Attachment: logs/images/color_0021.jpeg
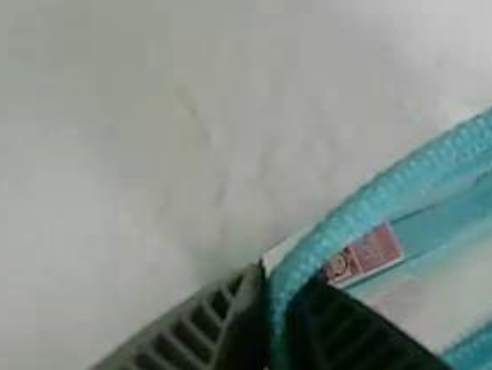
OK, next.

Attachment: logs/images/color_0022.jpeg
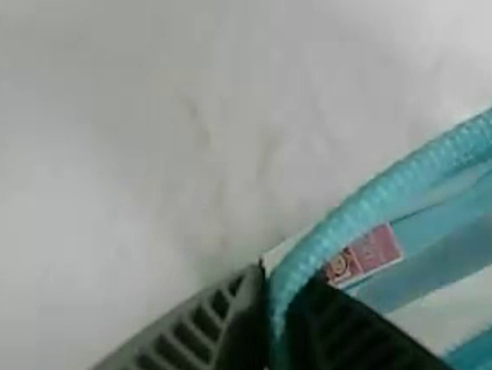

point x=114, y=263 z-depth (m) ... 0.314
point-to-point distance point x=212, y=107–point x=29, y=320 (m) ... 0.109
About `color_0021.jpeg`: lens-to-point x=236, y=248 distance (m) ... 0.315
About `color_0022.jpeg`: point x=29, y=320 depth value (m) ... 0.311
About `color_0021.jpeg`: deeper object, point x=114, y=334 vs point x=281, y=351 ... point x=114, y=334
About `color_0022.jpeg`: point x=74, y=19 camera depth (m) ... 0.335
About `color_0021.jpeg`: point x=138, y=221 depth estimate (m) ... 0.318
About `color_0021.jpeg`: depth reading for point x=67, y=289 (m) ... 0.313
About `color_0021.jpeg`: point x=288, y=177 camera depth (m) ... 0.320
